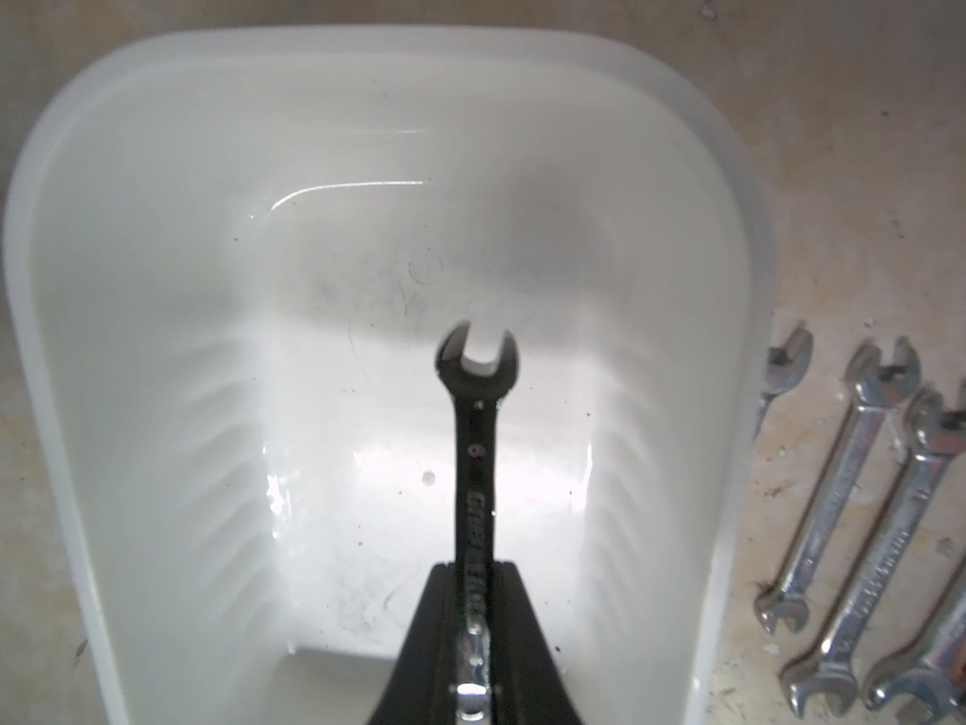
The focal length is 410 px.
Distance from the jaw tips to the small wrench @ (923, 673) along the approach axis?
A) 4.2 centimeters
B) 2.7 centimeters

A

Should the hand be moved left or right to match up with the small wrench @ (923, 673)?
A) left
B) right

B

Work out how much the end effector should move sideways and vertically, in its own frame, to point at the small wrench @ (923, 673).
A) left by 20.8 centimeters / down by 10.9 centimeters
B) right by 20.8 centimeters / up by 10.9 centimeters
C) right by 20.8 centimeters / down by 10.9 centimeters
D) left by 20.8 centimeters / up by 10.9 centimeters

C

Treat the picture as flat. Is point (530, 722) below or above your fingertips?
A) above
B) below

B

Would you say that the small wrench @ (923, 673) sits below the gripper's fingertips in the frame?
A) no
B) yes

B

